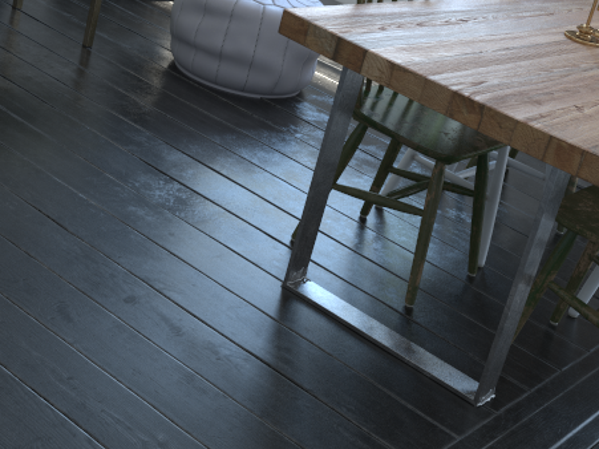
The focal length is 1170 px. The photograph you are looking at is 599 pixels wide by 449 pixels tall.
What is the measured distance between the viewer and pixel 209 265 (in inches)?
122

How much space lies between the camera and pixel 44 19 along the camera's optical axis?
4599 mm

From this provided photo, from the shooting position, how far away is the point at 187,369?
8.59 feet

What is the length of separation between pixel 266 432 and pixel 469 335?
0.81 m

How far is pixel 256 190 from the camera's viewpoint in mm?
3600

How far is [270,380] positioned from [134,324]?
343 mm

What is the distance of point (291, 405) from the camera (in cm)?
259

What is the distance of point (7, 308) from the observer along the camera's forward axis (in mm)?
2657

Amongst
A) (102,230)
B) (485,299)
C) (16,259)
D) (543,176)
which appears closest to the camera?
(16,259)

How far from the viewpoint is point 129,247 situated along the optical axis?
3.06 meters

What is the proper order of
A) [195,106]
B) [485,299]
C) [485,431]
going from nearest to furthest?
1. [485,431]
2. [485,299]
3. [195,106]

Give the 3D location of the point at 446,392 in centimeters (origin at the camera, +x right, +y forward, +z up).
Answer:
(35, 280, -40)

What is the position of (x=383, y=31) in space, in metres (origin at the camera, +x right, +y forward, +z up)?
(0.21, 2.85, 0.48)

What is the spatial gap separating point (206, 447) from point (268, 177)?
4.78 feet

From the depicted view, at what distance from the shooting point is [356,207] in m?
3.68

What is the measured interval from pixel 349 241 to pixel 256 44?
1116 millimetres

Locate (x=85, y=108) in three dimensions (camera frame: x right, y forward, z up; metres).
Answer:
(-0.70, 3.86, 0.38)

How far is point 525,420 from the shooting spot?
277 cm

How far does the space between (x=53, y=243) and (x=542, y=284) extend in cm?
123

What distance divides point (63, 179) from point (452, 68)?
1.22 m

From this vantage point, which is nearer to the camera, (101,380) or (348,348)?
(101,380)

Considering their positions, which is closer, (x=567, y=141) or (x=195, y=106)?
(x=567, y=141)

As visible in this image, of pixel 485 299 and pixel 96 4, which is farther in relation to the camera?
pixel 96 4
